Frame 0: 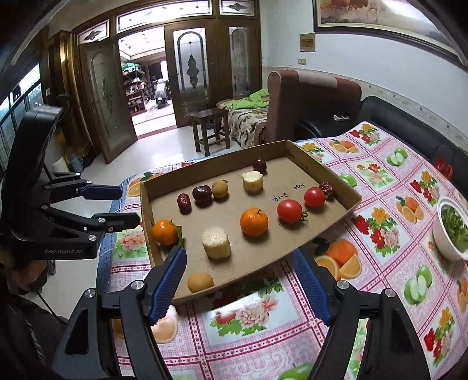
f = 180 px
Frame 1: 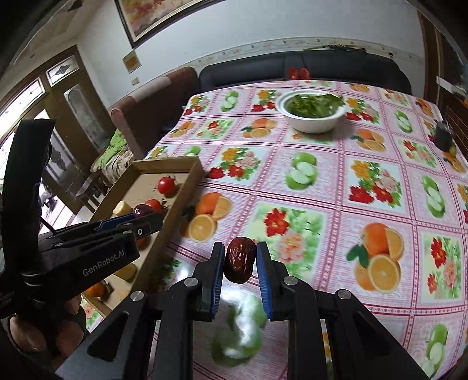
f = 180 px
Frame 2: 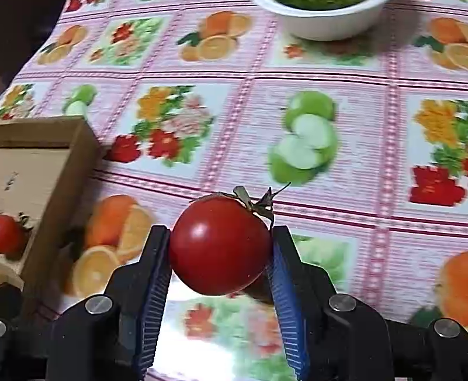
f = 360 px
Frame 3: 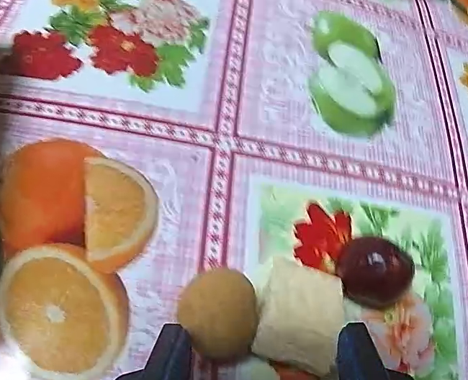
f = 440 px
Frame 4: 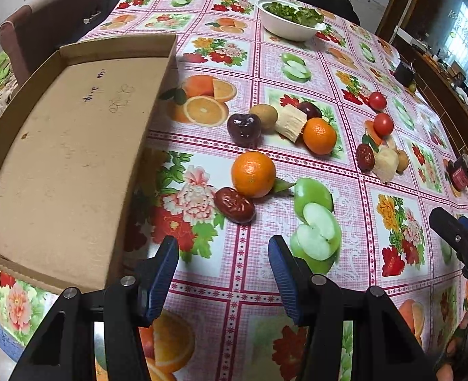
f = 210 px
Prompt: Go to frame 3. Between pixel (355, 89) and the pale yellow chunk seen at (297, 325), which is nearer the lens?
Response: The pale yellow chunk seen at (297, 325) is closer to the camera.

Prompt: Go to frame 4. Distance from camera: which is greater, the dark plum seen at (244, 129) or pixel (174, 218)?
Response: The dark plum seen at (244, 129) is farther.

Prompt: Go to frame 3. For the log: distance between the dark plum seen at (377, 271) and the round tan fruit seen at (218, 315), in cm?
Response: About 6 cm.

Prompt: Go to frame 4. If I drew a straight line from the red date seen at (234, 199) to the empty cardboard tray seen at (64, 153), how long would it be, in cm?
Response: My estimate is 16 cm.

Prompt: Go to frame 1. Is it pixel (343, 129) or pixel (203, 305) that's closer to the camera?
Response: That's pixel (203, 305).

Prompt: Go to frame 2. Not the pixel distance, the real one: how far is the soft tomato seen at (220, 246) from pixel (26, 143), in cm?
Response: roughly 30 cm

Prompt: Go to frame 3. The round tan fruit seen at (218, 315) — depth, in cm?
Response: 13 cm.

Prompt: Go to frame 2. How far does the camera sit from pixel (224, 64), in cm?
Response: 32 cm, roughly.

